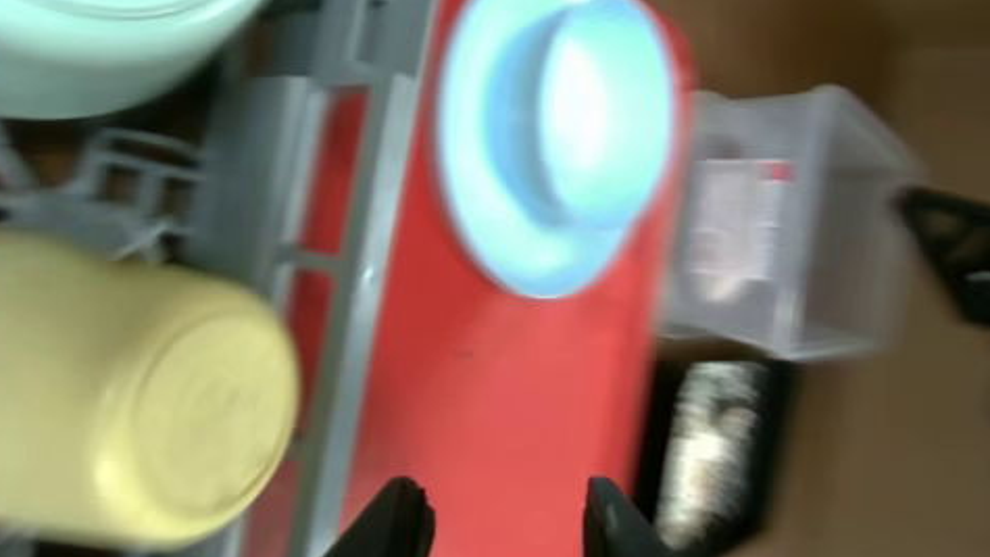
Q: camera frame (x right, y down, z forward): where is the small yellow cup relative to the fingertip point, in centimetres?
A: (-8.5, -1.2, 3.6)
